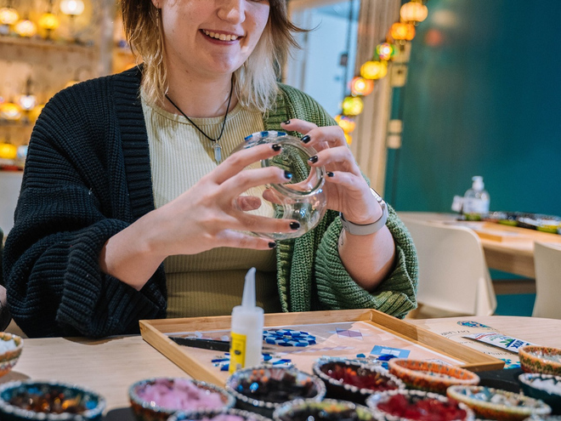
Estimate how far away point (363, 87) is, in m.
5.527
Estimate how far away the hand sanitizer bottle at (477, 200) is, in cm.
368.0
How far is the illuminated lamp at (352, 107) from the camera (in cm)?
556.6
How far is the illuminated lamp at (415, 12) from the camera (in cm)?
507.0
